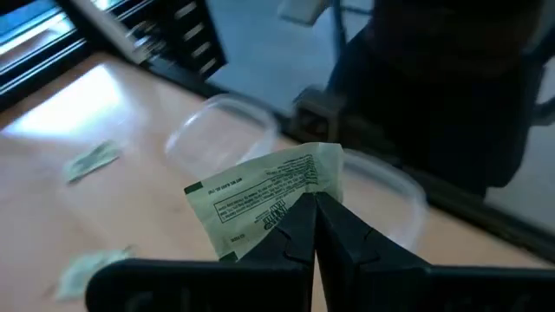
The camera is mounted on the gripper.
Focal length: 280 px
1. what depth is the bins at [220, 130] at
I'd estimate 32.6 centimetres.
2. what depth is pixel [380, 135] at
I'd estimate 24.8 centimetres.
3. what depth is pixel [68, 127] at
I'd estimate 36.9 centimetres.
4. what depth is pixel [105, 111] at
I'd estimate 37.7 centimetres.
5. what depth is pixel [261, 190] at
I'd estimate 11.3 centimetres.
